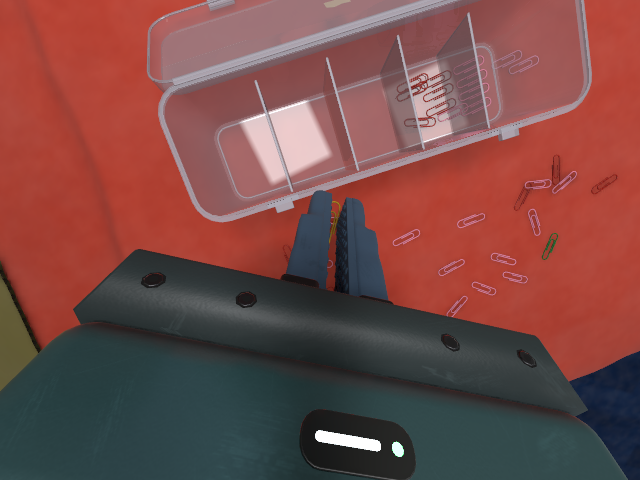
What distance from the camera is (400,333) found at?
0.06m

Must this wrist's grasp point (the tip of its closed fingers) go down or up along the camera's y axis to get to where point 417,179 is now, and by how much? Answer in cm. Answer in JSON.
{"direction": "up", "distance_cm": 3.7}

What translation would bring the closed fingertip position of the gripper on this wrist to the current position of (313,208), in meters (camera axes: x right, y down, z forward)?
(-0.012, 0.002, -0.024)

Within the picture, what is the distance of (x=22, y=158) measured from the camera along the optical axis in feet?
0.69

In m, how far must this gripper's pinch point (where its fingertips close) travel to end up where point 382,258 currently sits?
0.11

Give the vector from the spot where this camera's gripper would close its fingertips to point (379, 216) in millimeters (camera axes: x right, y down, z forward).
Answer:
(46, -4, 87)

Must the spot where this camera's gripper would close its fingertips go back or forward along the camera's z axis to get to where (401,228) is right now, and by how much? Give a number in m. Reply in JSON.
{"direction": "forward", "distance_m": 0.090}

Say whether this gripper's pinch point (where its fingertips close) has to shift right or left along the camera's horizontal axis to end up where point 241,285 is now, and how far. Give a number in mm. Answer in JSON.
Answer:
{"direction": "left", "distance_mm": 27}

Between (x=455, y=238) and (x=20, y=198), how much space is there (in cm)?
37.9

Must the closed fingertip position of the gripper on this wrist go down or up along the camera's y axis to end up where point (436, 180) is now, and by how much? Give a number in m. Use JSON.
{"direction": "up", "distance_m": 0.036}

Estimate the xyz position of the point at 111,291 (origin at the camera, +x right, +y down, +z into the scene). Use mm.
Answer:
(-43, 11, 53)

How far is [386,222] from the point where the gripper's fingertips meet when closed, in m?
0.10

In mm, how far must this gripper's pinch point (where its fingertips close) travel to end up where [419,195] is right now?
121

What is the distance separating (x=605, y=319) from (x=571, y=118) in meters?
0.21

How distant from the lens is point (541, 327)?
0.888 feet

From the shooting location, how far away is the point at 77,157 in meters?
0.21

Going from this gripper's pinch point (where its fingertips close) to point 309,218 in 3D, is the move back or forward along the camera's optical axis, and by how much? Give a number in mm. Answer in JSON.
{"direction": "back", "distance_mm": 35}

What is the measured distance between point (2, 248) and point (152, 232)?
5.11 inches

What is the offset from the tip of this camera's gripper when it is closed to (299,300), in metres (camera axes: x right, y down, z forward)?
(-0.014, 0.033, -0.089)

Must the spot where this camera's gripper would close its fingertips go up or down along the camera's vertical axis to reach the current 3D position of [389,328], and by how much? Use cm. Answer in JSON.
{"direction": "down", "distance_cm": 3.9}
